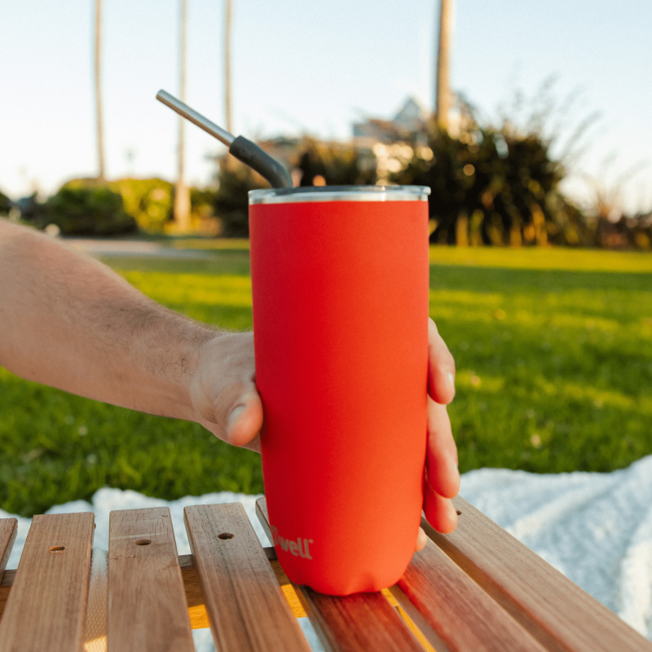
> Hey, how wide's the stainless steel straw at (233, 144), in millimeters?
9 mm
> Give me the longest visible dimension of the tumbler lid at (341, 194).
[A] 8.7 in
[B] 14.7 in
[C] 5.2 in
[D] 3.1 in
D
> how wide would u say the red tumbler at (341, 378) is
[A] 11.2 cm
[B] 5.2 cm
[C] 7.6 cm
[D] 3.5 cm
C
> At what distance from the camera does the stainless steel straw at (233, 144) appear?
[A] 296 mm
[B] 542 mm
B
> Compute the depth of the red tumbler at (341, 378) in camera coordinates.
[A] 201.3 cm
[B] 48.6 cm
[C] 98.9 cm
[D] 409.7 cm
B
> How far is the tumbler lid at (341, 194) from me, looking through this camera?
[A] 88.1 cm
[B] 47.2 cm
B
